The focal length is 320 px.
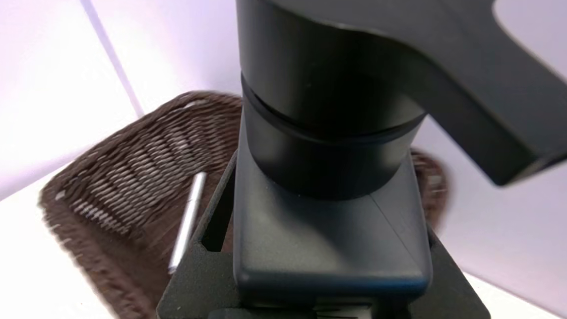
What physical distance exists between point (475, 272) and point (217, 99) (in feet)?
0.970

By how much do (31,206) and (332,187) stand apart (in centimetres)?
50.7

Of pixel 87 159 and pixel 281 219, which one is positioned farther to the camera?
pixel 87 159

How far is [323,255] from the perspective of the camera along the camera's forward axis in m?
0.063

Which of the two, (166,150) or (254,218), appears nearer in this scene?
(254,218)

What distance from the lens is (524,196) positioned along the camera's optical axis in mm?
205

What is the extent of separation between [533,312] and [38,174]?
628 millimetres

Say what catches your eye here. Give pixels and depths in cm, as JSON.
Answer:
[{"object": "black bottle", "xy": [333, 233], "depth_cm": 6.6}, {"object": "white pen", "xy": [185, 219], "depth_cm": 33.9}]

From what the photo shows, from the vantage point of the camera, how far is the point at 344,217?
0.068 meters

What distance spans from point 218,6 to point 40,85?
33.0 centimetres

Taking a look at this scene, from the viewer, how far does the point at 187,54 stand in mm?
373

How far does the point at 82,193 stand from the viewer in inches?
11.57

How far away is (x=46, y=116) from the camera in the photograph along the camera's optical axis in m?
0.470

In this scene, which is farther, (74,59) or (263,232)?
(74,59)

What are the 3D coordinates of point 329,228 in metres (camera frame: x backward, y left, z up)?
(-0.066, -0.009, -0.014)

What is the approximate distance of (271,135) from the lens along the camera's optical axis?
60mm

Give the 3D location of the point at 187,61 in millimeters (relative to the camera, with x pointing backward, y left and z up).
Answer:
(-381, 114, 117)

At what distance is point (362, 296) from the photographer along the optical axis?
0.206 feet
